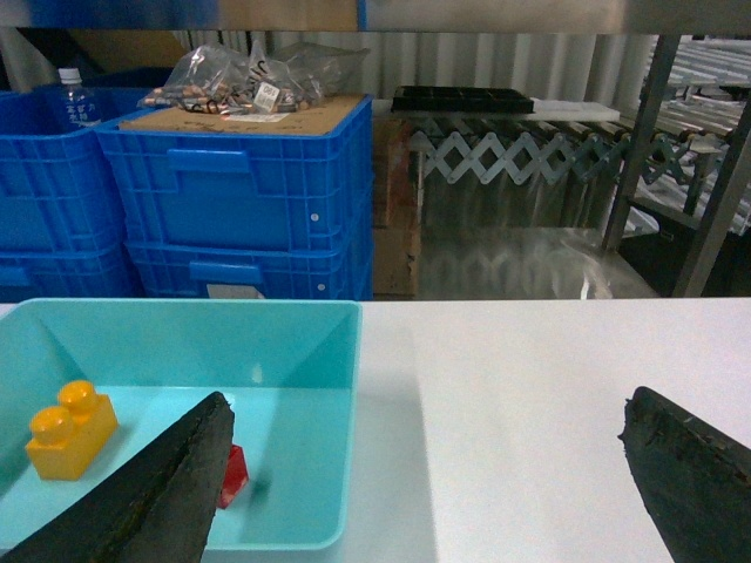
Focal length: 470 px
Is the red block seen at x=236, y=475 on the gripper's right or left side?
left
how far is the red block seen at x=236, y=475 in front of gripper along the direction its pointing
about 6.5 inches
